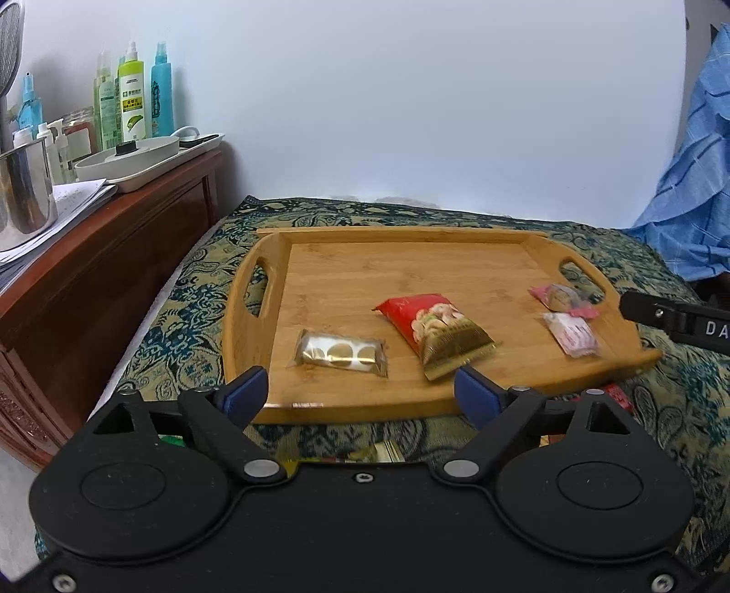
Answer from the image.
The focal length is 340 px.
What's the straight distance from the spot at pixel (460,304) over to the spot at pixel (357,288) in m? Answer: Approx. 0.10 m
Compared with the spot at pixel (303,457), is the spot at pixel (460,304) closer to the camera? Answer: No
How far does the camera sit from the spot at pixel (598,143) in m? Answer: Approx. 0.56 m
How do the spot at pixel (571,236) and the spot at pixel (357,288) compare, which is closer to the camera? Answer: The spot at pixel (357,288)
What is the true 3D distance from the spot at pixel (613,241) to the spot at pixel (303,457) in m? Answer: Approx. 0.67 m
The spot at pixel (598,143) from the spot at pixel (571,236), distance in m? Answer: Approx. 0.26 m
